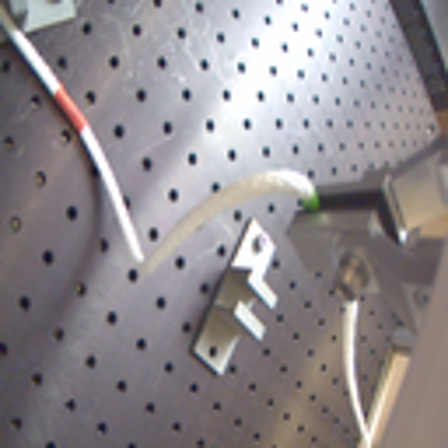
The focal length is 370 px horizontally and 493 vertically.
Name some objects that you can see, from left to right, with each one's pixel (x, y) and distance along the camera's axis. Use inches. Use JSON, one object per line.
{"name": "white cable", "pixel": [64, 103], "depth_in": 7.8}
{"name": "silver metal bracket", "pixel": [243, 285], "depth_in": 10.4}

